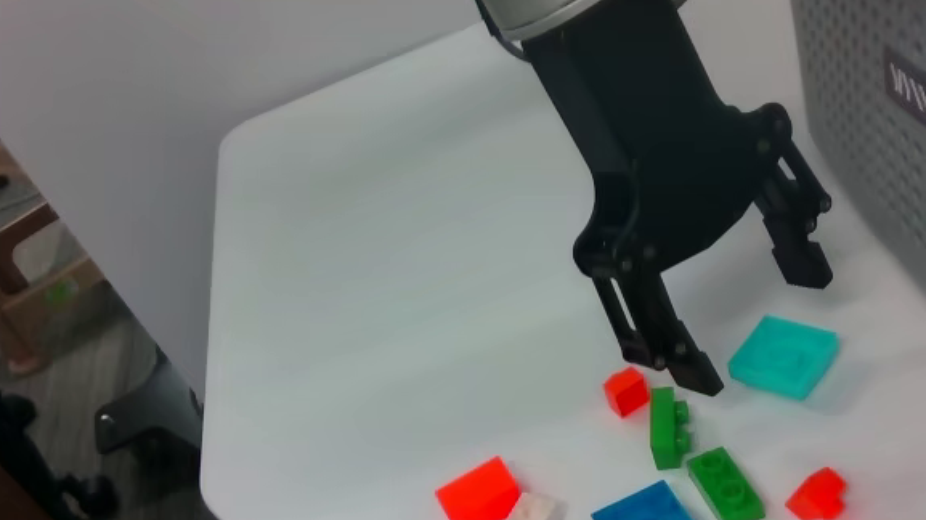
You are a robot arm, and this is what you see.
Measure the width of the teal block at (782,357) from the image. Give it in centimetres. approx. 3.5 cm
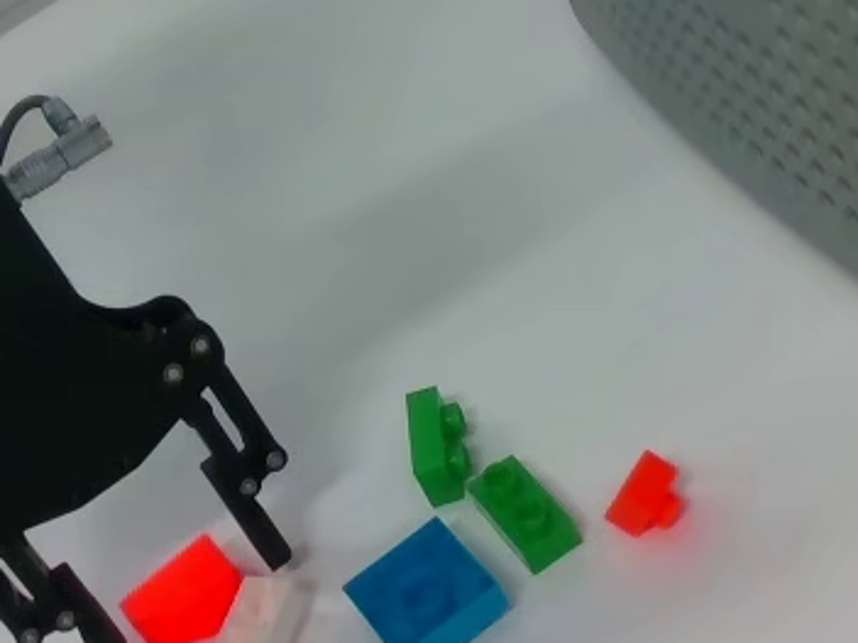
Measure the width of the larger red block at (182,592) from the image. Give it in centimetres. approx. 3.3 cm
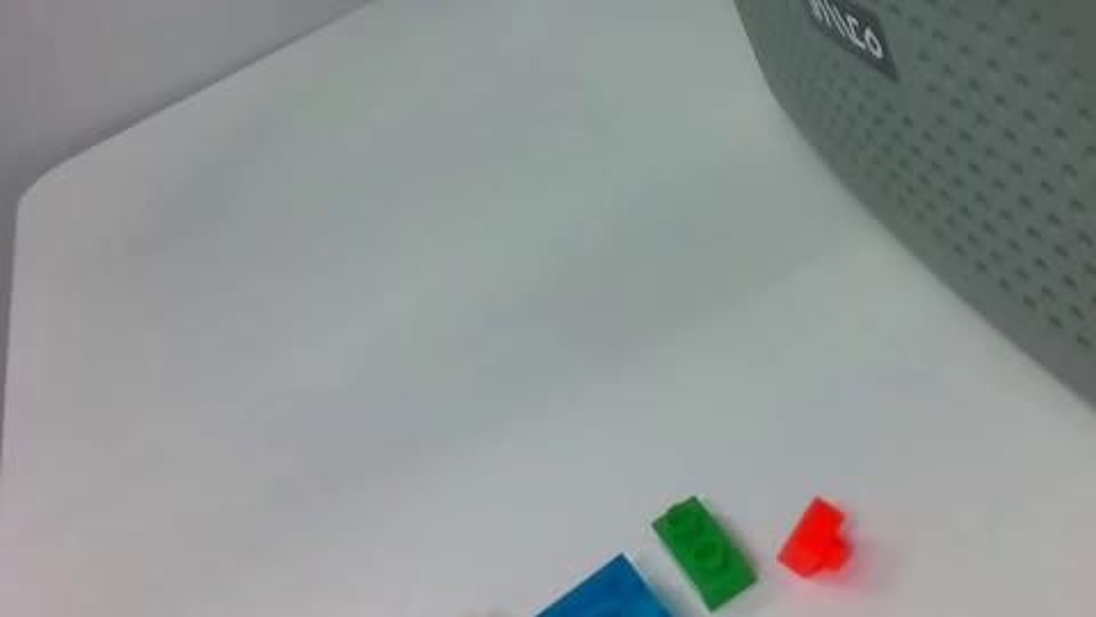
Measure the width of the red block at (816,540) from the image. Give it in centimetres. approx. 1.6 cm
